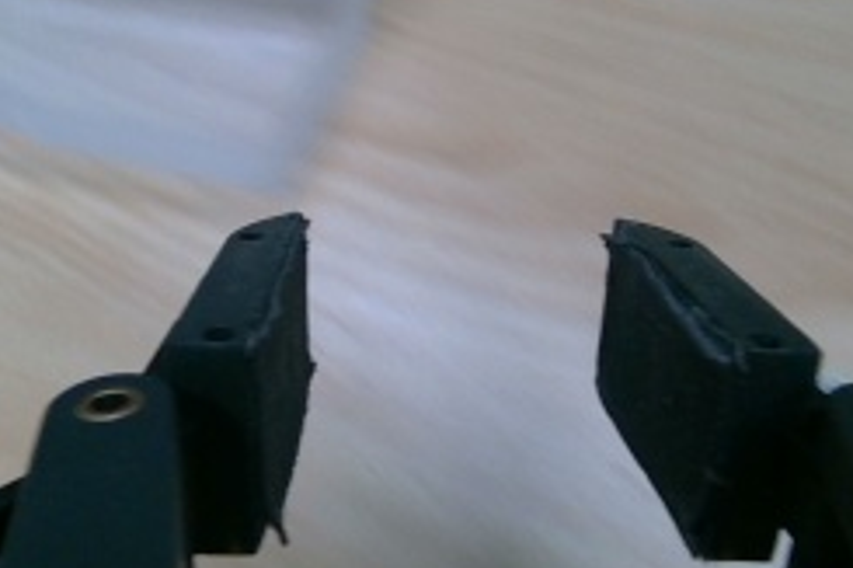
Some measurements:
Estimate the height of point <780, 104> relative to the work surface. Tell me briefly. Measured up from the work surface, point <780, 104> is at 0 mm.
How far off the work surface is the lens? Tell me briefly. The lens's height over the work surface is 146 mm.
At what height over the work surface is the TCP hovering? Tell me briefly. The tool tip's height over the work surface is 50 mm.
